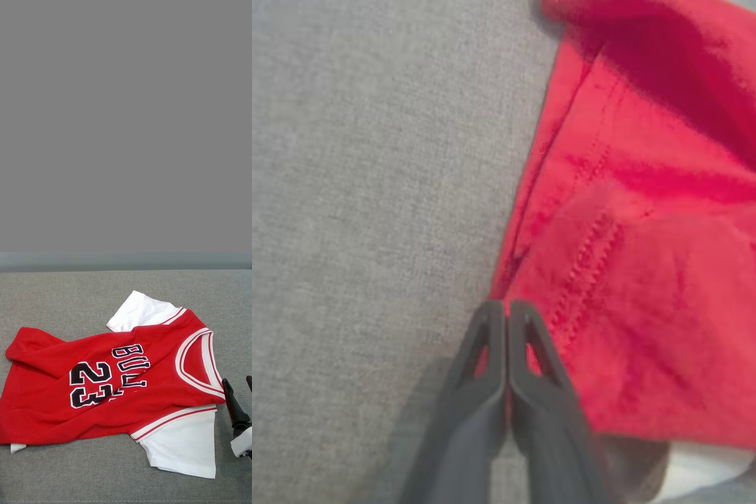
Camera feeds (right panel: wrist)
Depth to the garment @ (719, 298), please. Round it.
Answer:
around 0.11 m
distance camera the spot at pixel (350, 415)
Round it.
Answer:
around 0.11 m
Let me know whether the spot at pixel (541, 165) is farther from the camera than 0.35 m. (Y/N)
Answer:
N
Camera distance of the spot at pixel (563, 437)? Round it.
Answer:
around 0.07 m
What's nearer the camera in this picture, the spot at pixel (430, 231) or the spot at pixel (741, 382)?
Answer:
the spot at pixel (741, 382)
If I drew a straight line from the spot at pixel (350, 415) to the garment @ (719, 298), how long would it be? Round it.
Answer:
around 0.09 m
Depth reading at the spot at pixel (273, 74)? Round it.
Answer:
around 0.14 m
